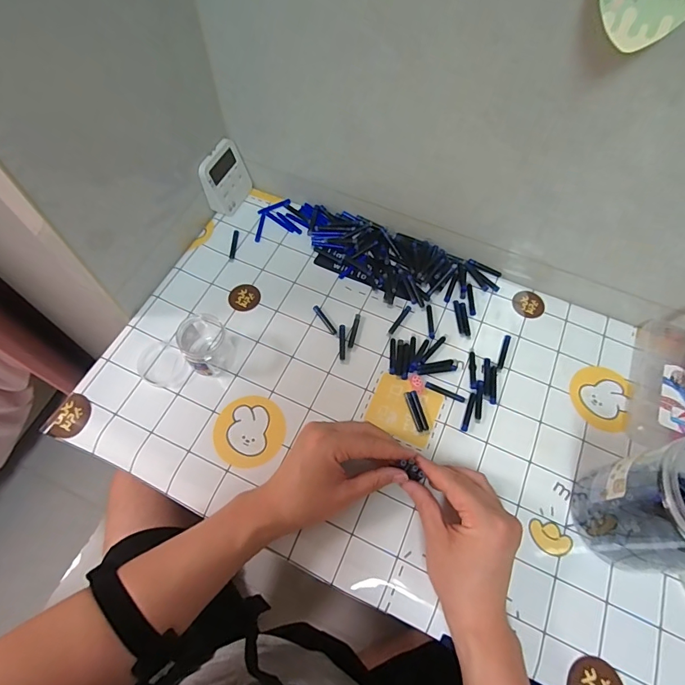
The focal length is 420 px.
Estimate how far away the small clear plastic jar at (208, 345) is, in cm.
48.2
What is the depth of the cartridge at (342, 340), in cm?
51.3
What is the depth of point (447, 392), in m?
0.486
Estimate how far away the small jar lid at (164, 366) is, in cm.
49.5
